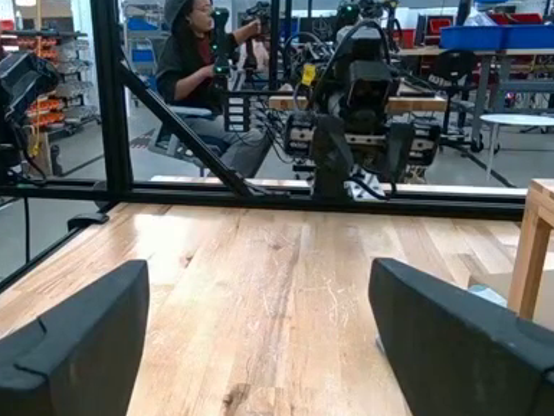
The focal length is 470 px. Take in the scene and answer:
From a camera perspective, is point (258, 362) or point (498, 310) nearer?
point (498, 310)

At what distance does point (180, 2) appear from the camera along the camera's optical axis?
2344mm

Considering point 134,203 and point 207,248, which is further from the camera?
point 134,203

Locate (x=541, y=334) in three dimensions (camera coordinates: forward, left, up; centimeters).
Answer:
(7.5, -3.9, -1.9)

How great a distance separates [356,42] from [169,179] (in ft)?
1.516

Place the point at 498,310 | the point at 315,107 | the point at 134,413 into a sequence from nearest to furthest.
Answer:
the point at 498,310
the point at 134,413
the point at 315,107

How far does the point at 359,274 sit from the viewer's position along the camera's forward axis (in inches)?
22.79

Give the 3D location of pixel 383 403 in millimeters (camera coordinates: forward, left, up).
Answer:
(371, -81, -151)

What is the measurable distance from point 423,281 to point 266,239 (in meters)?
0.583

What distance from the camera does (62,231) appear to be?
0.716m

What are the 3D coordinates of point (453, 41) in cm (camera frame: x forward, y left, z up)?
(406.8, -144.8, 138.4)

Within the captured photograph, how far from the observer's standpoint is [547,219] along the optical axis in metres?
0.304

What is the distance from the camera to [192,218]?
75.9cm

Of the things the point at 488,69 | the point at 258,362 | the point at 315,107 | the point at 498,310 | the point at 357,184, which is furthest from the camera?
the point at 488,69

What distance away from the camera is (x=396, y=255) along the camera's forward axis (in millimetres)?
636

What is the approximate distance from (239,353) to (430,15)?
453.9 centimetres

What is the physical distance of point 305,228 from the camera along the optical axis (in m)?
0.721

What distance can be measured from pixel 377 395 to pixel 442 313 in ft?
1.075

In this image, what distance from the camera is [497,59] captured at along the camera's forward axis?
4.051 meters

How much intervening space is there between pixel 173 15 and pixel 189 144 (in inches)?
72.44

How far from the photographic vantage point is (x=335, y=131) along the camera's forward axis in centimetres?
56.1

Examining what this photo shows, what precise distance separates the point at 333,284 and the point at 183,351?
20.4 centimetres

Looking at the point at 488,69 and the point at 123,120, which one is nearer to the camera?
the point at 123,120
